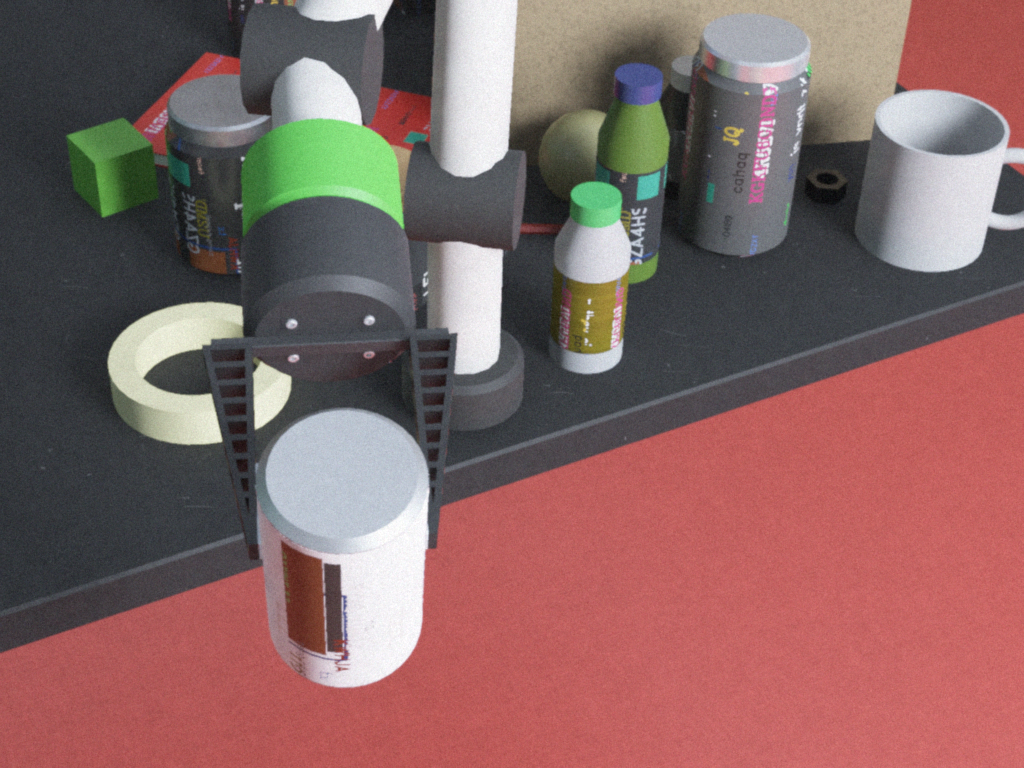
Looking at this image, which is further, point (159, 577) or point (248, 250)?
point (159, 577)

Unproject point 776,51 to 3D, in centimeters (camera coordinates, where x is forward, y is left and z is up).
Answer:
(112.4, -16.8, 21.1)

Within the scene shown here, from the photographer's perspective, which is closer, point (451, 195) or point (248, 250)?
point (248, 250)

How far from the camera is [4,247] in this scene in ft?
3.90

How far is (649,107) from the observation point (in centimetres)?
110.7

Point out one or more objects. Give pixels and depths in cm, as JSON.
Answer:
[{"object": "nut", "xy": [826, 186], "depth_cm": 125.4}, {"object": "bottle", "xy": [590, 282], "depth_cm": 105.8}]

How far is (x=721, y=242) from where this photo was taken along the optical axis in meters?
1.19

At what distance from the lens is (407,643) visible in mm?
749

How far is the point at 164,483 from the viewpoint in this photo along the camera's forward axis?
3.318 feet

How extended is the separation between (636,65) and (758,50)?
0.08m

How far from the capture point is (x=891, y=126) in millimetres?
1217

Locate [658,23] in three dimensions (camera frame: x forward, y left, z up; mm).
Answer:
(1235, -102, 252)

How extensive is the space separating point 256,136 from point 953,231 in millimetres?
464

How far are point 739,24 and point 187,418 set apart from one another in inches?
17.31

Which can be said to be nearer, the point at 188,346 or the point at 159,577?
the point at 159,577

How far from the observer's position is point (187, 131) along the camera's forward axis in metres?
1.10

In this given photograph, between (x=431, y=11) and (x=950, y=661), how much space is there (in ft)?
2.99

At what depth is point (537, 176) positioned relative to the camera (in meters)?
1.28
